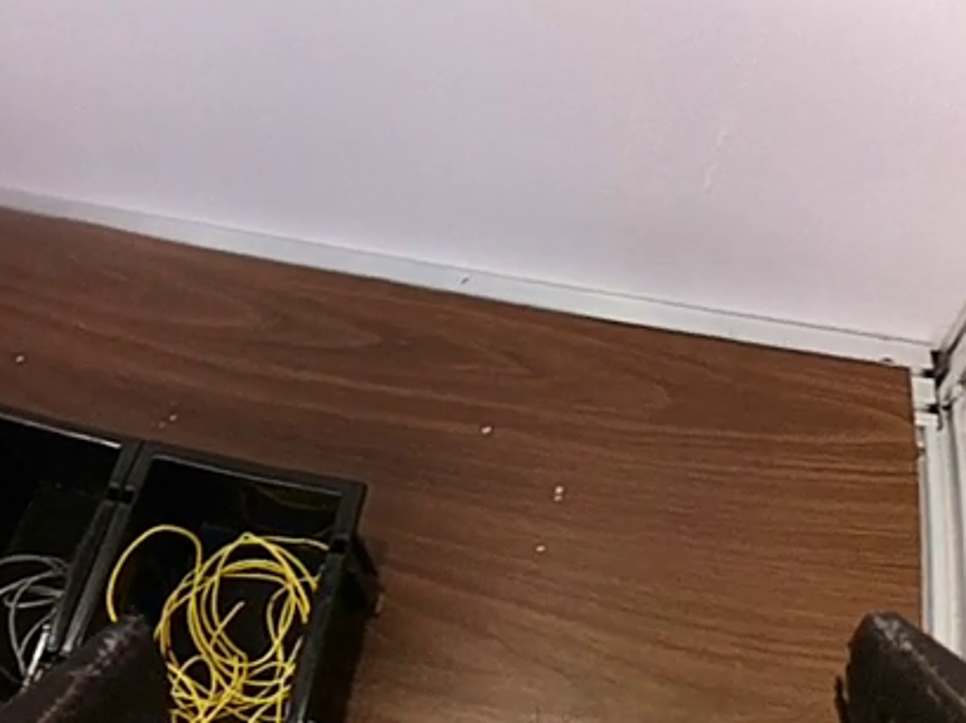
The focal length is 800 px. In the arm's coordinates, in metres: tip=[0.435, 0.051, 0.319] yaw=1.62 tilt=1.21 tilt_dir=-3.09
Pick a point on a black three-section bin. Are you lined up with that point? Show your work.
Black three-section bin: pixel (29, 485)
Going straight down, the gripper lands: below the picture
Offset right in the picture: about -0.297 m
Offset up in the picture: about 0.176 m
Picture right, in the arm's axes = (cos(yaw), sin(yaw)) = (cos(1.62), sin(1.62)) = (-0.049, 0.999)
Picture up, in the arm's axes = (-sin(yaw), cos(yaw)) = (-0.999, -0.049)
Move = offset right * picture right + offset up * picture up = -0.297 * (-0.049, 0.999) + 0.176 * (-0.999, -0.049) = (-0.161, -0.305) m
New position = tip + move = (0.435, 0.051) + (-0.161, -0.305) = (0.274, -0.254) m
Length of the move = sqrt((-0.161)^2 + (-0.305)^2) = 0.345 m
Lined up (within 0.02 m)? 0.345 >= 0.02, so no
